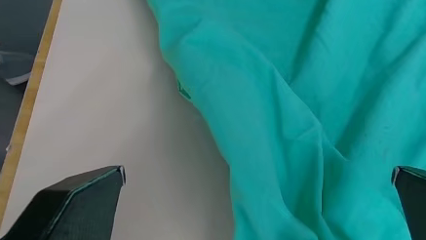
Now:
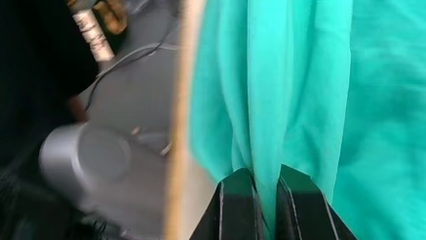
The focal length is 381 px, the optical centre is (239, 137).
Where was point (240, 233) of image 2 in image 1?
on the gripper
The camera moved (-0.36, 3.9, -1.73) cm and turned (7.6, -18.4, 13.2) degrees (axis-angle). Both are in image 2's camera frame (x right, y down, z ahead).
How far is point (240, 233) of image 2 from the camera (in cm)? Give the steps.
Same point in image 1: it moves with the camera, so can't triangulate
Depth by eye ≈ 6.8 cm
